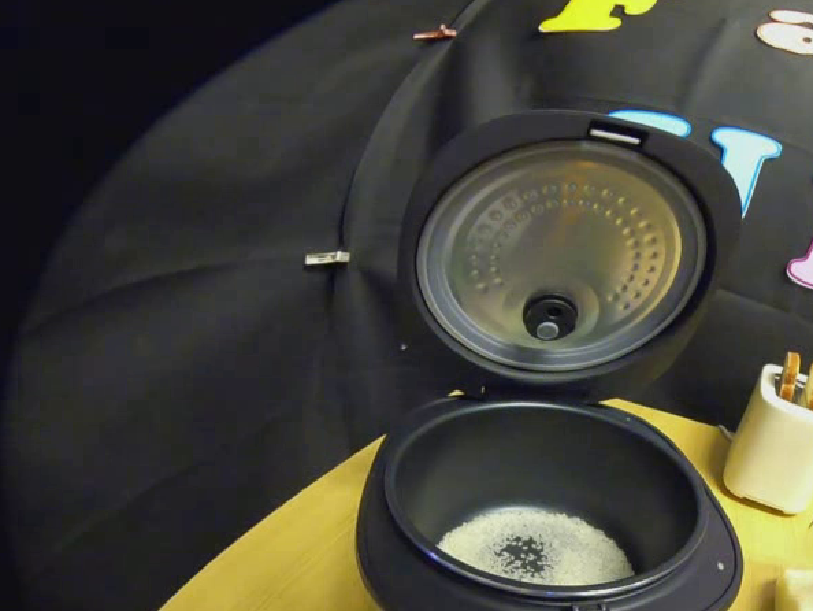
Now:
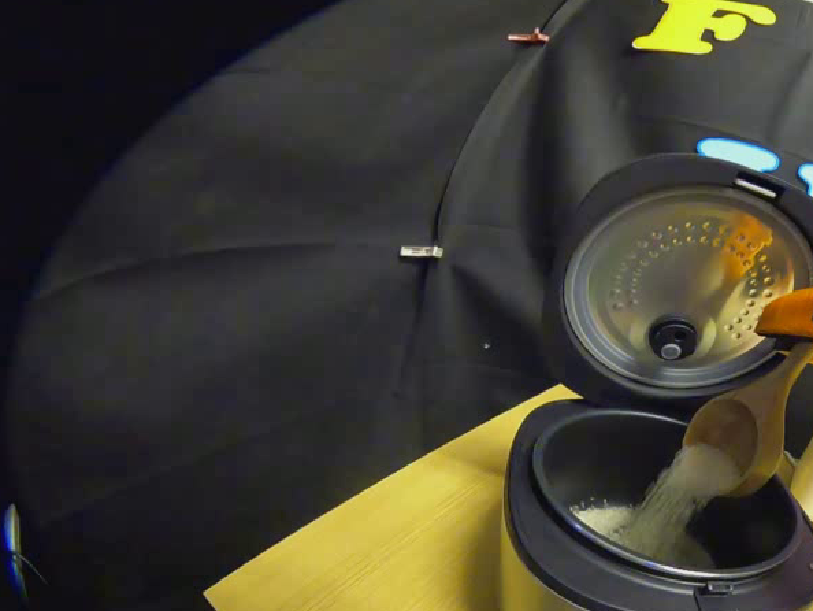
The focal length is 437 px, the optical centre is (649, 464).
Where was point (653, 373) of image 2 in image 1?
[533, 356]
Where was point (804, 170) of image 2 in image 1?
[718, 134]
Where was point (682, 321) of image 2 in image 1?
[557, 295]
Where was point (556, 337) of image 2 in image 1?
[418, 328]
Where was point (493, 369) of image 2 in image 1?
[411, 370]
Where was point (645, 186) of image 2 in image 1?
[492, 150]
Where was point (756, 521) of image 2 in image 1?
[658, 516]
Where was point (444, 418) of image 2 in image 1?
[369, 427]
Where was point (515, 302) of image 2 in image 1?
hidden
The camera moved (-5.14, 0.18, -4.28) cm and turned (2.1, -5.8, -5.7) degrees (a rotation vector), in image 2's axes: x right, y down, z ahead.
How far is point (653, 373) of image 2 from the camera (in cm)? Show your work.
Match in image 1: (533, 356)
Lens distortion: too large to triangulate
Depth by eye ≈ 38.0 cm
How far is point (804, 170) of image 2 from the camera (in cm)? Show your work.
Match in image 1: (718, 134)
Lens distortion: too large to triangulate
Depth by eye ≈ 61.8 cm
